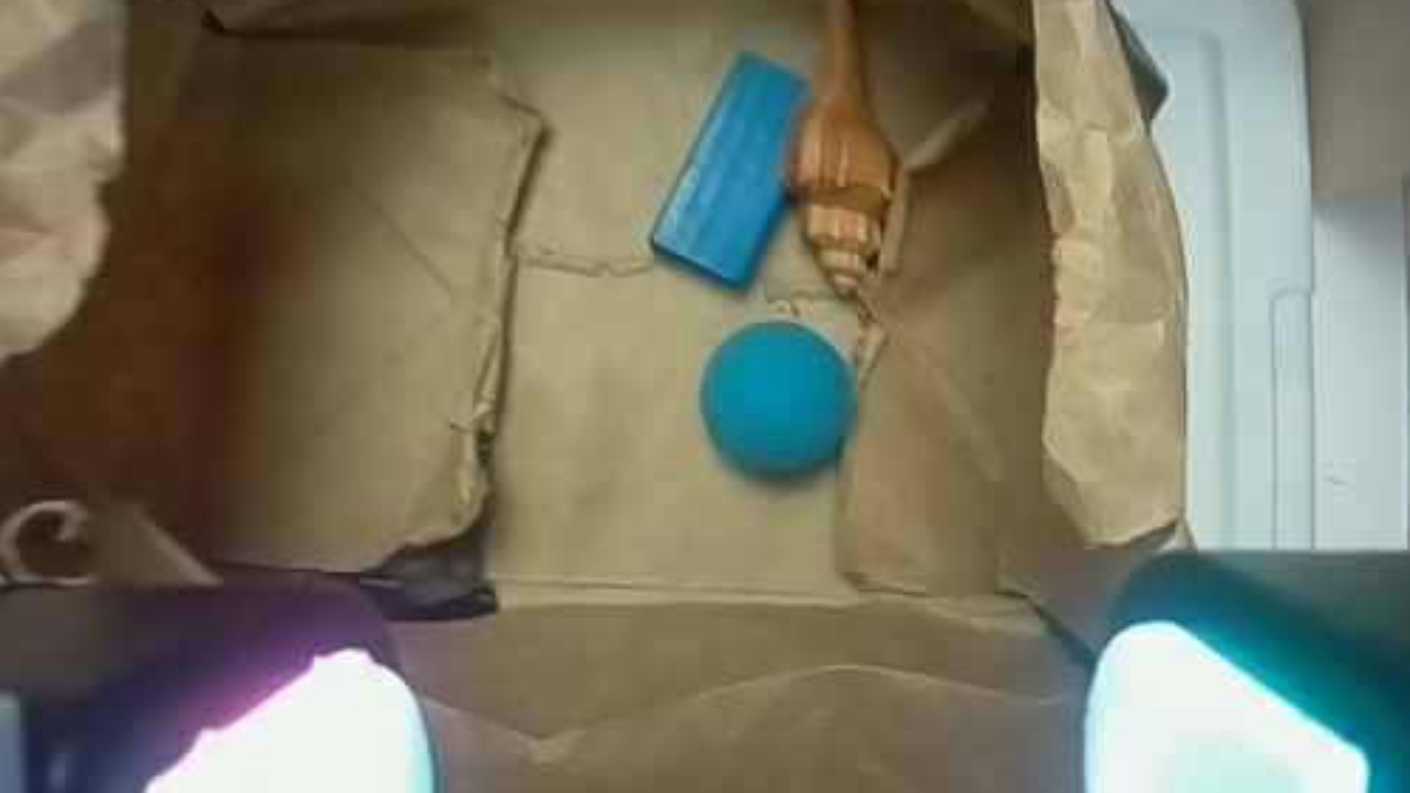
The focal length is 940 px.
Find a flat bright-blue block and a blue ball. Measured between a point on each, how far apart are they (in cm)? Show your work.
Flat bright-blue block: at (726, 208), depth ≈ 26.2 cm
Blue ball: at (780, 400), depth ≈ 24.1 cm
Offset across the image ≈ 5.4 cm
Depth offset = 26.2 - 24.1 = 2.1 cm
Straight-line distance = √(offset across the image² + depth offset²) = √(5.4² + 2.1²) = 5.8 cm
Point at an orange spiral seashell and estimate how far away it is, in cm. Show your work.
Location: (842, 148)
Edge pixels: (795, 126), (889, 145)
Size in pixels = √((889 - 795)² + (145 - 126)²) = 96 px
Real size ≈ 2.6 cm
Depth = focal length · real size / size in pixels = 940 · 2.6 / 96 = 25.5 cm
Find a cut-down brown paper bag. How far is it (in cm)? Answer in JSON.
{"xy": [290, 329], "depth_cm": 26.8}
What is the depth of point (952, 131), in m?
0.248
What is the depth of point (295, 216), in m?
0.271
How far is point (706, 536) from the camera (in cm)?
26.6
